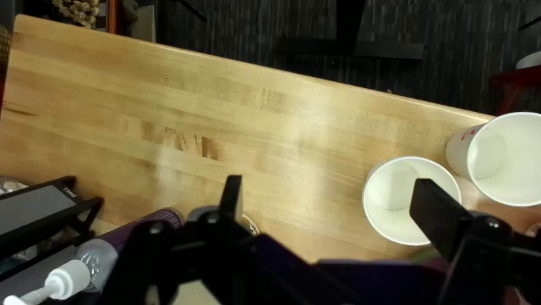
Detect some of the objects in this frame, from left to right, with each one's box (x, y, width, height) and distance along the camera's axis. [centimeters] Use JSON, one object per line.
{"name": "purple bottle", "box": [74, 208, 109, 84], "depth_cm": 30.8}
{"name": "white paper cup", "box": [362, 156, 99, 90], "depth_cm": 35.7}
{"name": "white paper cup", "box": [446, 112, 95, 95], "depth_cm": 33.0}

